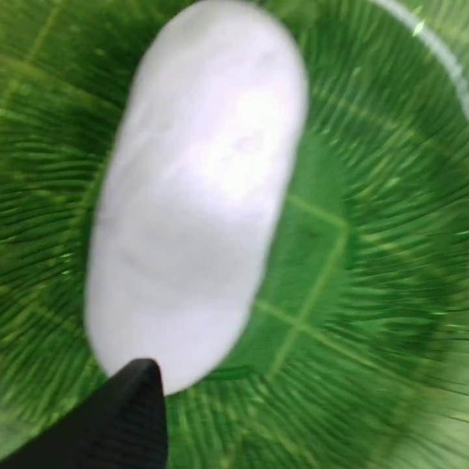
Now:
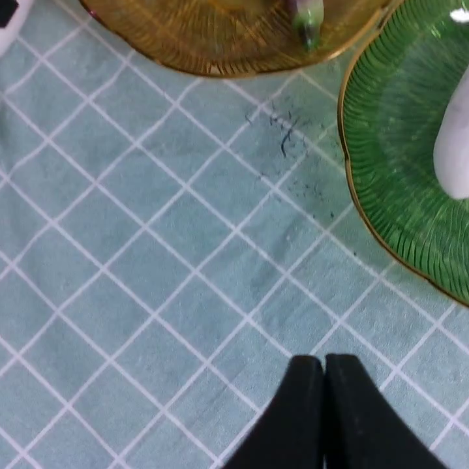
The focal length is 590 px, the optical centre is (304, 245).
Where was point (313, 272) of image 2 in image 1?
out of view
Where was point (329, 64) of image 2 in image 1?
out of view
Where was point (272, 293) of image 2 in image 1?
out of view
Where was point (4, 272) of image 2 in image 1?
out of view
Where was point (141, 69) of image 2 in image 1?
out of view
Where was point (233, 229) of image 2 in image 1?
out of view
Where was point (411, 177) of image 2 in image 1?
[51, 343]
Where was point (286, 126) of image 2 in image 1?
out of view
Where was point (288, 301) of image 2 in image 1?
out of view
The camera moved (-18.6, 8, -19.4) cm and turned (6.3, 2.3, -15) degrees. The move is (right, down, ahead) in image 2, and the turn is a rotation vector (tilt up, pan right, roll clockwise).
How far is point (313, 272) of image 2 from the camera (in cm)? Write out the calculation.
In image 1: out of view, so can't triangulate
Depth by eye ≈ 39.6 cm
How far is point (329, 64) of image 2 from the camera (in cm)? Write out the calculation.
In image 1: out of view, so can't triangulate
Depth by eye ≈ 42.0 cm
